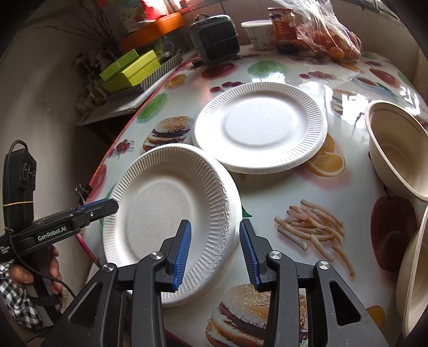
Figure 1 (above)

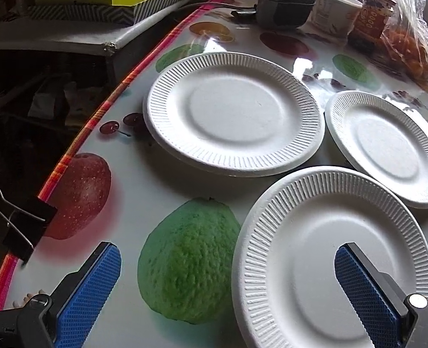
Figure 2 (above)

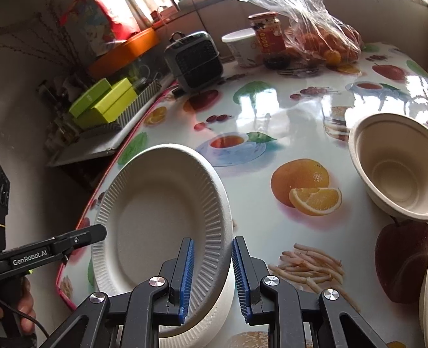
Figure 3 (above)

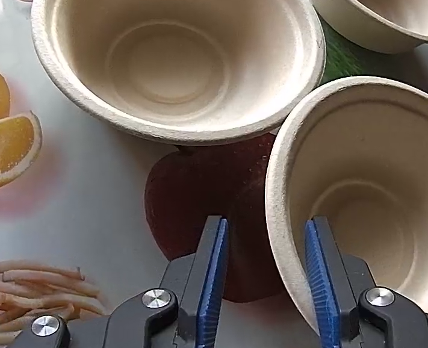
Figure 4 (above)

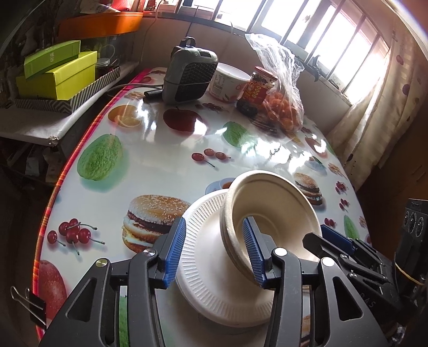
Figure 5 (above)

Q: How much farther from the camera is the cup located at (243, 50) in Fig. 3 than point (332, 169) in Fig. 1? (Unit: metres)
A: 0.280 m
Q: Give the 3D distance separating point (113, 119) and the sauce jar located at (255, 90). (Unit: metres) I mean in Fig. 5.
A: 0.333 m
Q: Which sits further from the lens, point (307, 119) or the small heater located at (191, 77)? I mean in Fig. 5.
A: point (307, 119)
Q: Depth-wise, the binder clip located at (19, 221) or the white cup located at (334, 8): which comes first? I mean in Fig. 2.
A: the binder clip
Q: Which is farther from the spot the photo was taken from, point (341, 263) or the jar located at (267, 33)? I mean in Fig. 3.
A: the jar located at (267, 33)
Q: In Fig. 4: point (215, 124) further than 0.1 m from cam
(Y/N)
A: Y
